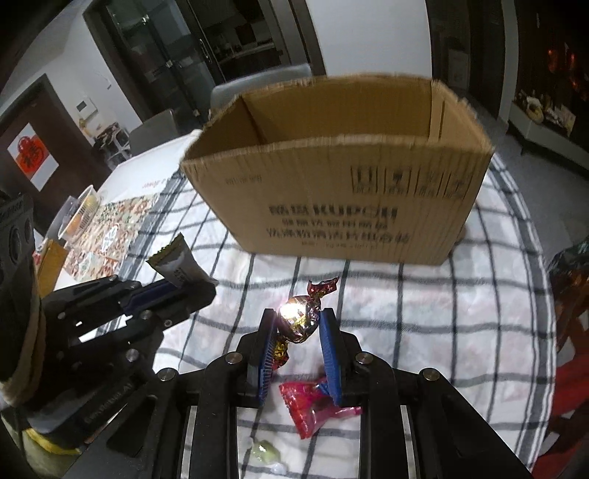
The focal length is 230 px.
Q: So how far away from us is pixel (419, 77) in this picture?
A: about 6.2 inches
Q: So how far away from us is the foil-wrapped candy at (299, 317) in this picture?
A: about 4.7 inches
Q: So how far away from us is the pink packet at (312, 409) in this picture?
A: about 6.3 inches
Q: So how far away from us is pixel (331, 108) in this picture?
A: about 8.8 inches
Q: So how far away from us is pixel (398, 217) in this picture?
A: about 6.3 inches
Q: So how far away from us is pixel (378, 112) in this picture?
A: about 8.4 inches
